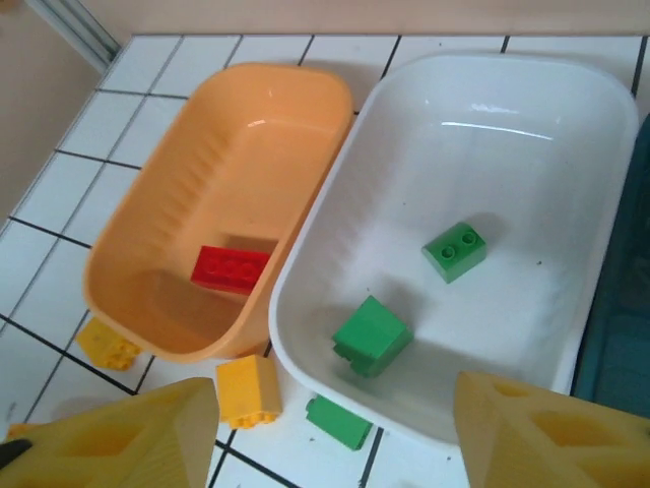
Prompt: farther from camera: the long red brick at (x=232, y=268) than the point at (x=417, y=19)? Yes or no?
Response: no

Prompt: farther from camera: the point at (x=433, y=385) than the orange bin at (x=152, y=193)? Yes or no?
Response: no

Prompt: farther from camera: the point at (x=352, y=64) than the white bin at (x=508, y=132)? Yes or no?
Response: yes

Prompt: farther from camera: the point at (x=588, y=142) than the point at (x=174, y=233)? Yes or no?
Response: no

